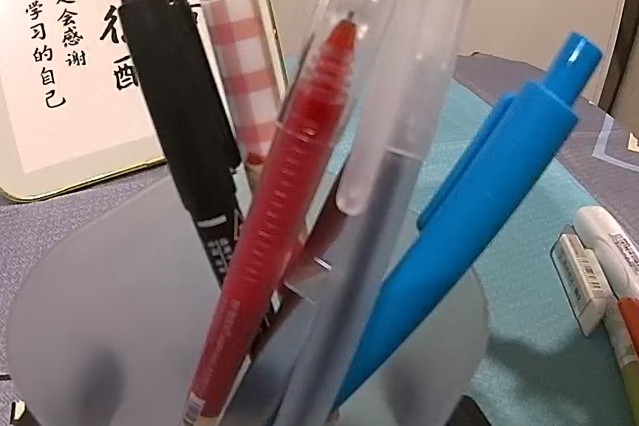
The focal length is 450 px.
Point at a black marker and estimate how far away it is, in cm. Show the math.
Position in the image: (183, 99)
Endpoints: (158, 138), (227, 116)
Apparent size = √((227 - 158)² + (138 - 116)²) = 72 px
Real size ≈ 1.2 cm
Depth = focal length × real size / apparent size = 450 × 1.2 / 72 = 7.5 cm
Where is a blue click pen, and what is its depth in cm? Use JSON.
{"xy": [471, 195], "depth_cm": 5.8}
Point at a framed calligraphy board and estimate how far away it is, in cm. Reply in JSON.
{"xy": [94, 32], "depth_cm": 22.9}
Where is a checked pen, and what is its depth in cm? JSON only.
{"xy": [242, 47], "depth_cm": 7.3}
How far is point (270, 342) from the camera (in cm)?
7.6
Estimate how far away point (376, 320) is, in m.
0.070
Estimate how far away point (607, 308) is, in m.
0.166
